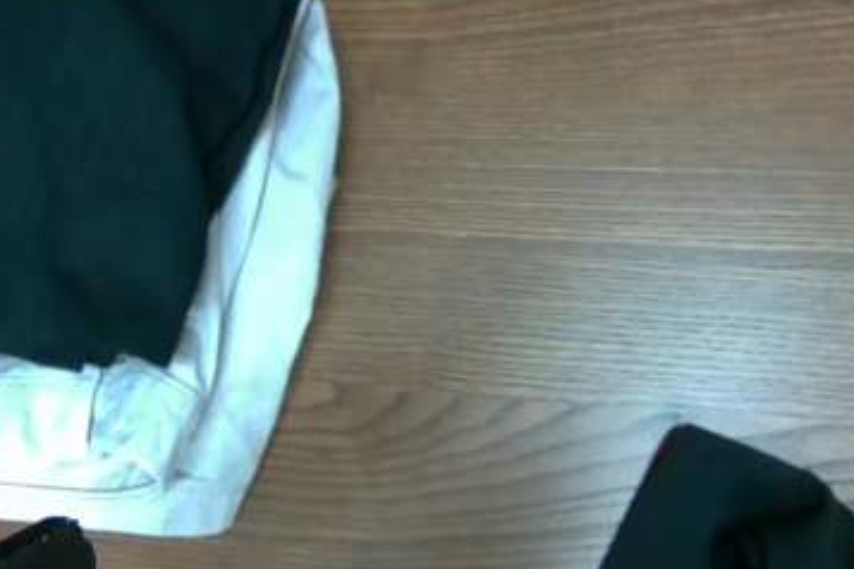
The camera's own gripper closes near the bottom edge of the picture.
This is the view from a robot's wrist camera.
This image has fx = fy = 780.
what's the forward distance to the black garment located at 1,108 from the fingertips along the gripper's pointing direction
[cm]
Around 23 cm.
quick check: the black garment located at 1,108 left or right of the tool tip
Left.
